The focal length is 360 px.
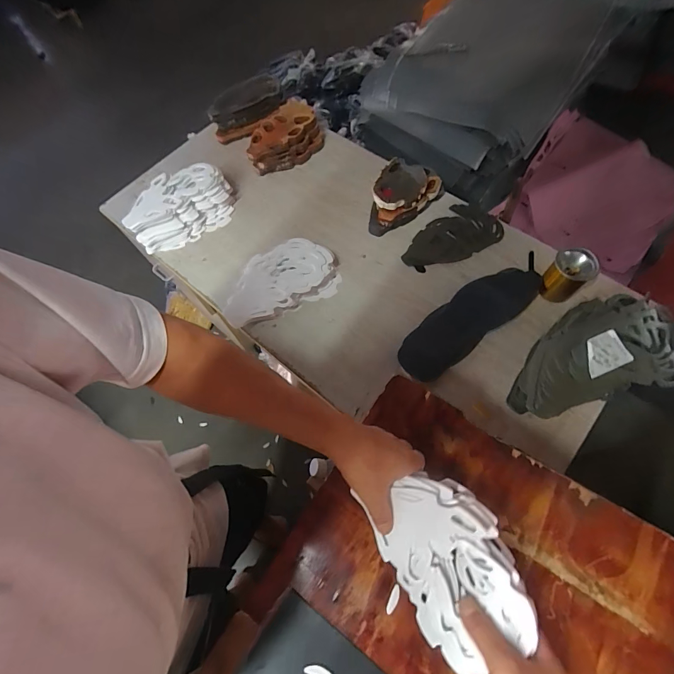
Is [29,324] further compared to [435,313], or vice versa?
[435,313]

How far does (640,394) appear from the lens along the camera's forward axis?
112.4 cm

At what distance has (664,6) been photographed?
148.4 cm

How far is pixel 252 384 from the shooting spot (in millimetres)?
369

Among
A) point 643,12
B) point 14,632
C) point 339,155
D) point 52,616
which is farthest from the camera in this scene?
point 643,12

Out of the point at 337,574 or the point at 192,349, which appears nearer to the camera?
the point at 192,349

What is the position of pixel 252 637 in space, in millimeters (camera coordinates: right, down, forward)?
(-99, 352, 420)

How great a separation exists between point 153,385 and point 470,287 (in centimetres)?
60.5

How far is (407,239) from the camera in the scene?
0.813m

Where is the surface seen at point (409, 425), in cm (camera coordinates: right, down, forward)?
(10.7, 13.1, 52.8)

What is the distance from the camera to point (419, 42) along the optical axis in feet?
4.211

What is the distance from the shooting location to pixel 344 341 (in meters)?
0.728

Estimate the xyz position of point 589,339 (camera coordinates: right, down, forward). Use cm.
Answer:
(36.3, 0.4, 51.4)

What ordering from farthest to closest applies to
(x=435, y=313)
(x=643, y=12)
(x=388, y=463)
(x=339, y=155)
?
(x=643, y=12), (x=339, y=155), (x=435, y=313), (x=388, y=463)

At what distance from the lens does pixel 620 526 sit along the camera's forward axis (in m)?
0.445

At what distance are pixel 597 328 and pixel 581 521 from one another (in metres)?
0.267

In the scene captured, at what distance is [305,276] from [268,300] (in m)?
0.092

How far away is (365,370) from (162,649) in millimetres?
484

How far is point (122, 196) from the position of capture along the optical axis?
0.937 metres

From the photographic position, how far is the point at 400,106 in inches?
49.82

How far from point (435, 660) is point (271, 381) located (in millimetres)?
373

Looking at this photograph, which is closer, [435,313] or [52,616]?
[52,616]

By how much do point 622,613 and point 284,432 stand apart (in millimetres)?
441
